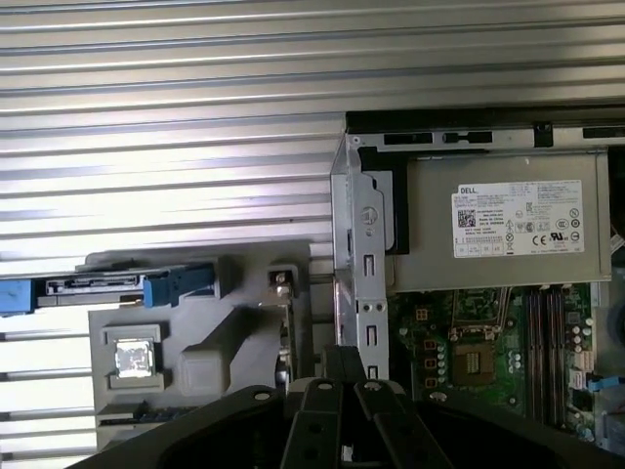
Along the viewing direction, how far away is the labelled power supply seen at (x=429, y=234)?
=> Around 0.223 metres.
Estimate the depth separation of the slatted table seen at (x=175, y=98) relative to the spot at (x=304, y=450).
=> The gap is 0.300 metres.
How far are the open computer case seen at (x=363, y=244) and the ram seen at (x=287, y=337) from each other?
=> Roughly 0.129 metres.
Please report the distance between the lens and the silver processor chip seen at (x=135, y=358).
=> Depth: 0.362 metres.
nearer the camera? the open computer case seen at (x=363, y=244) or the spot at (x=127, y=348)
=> The open computer case seen at (x=363, y=244), it seems.
